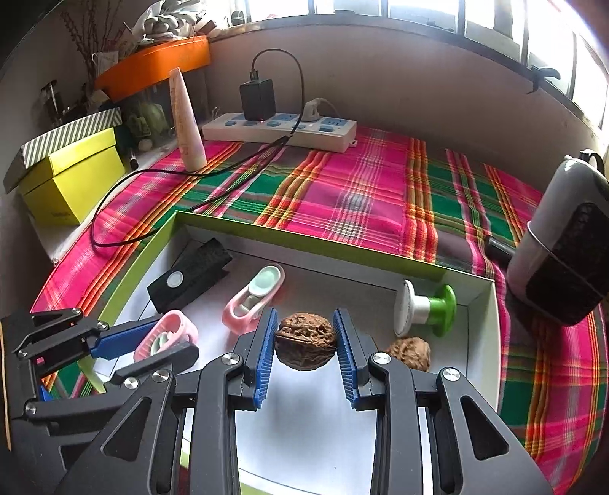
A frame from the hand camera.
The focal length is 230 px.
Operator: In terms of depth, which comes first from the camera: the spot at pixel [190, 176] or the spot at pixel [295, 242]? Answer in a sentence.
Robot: The spot at pixel [295, 242] is nearer.
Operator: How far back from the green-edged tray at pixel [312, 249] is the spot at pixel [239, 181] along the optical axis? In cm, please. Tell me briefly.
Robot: by 10.0 cm
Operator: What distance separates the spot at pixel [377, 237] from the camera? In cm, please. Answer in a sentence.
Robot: Its depth is about 18.6 cm.
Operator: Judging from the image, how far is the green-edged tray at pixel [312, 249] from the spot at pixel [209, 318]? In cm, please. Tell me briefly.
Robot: Looks like 8.4 cm.
